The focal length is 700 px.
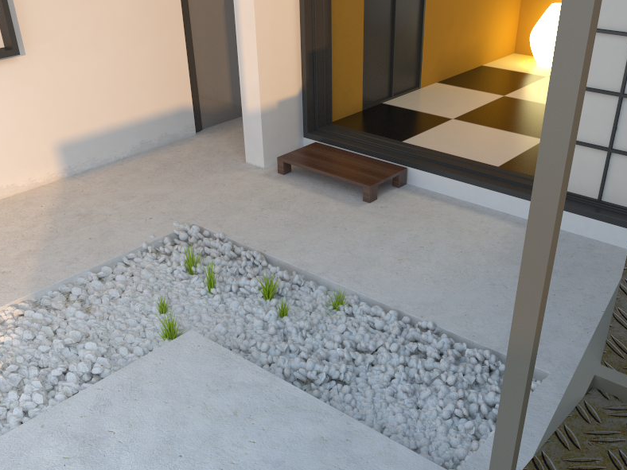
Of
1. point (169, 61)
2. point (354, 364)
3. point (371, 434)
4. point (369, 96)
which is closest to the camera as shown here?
point (371, 434)

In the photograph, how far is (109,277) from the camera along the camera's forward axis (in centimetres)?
329

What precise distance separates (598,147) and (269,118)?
6.19 ft

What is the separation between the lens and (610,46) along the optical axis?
323 cm

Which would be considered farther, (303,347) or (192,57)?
(192,57)

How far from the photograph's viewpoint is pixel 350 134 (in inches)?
176

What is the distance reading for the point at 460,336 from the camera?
275cm

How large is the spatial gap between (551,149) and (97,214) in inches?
138

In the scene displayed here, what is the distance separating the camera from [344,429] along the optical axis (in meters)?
2.19

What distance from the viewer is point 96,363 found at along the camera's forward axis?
2.61 m

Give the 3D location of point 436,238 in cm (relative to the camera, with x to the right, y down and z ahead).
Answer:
(61, 2, 350)

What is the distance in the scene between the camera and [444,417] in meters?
2.32

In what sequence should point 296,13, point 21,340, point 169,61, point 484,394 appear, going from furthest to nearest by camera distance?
point 169,61 > point 296,13 > point 21,340 > point 484,394

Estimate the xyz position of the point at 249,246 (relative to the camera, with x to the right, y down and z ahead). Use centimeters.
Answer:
(-31, 6, 347)

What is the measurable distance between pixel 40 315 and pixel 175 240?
2.71 feet

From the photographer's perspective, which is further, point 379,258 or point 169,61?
point 169,61

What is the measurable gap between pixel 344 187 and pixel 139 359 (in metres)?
1.90

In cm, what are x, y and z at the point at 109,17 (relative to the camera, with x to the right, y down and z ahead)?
(-118, -125, 426)

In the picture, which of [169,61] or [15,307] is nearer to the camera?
[15,307]

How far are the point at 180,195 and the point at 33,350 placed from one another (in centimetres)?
150

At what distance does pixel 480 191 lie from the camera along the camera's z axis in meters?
3.82

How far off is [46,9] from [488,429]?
322 cm

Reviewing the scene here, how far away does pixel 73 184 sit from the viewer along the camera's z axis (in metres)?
4.21
